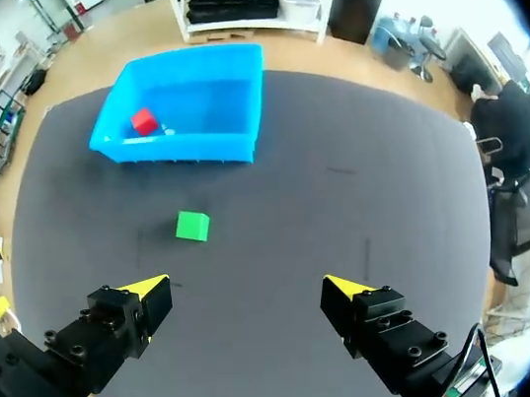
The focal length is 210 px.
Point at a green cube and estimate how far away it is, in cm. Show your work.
Position in the image: (192, 224)
Edge pixels: (191, 238), (194, 212)
Span in the image = sqrt((194 - 191)^2 + (238 - 212)^2) = 26 px
True span: about 3.0 cm
Depth = focal length * true span / span in the image = 210 * 3.0 / 26 = 24.2 cm
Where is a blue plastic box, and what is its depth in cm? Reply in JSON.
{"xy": [201, 91], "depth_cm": 29.6}
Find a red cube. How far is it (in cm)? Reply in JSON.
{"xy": [144, 124], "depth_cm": 26.0}
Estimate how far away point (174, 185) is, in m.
0.269
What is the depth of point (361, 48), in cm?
121.7
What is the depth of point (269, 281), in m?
0.238
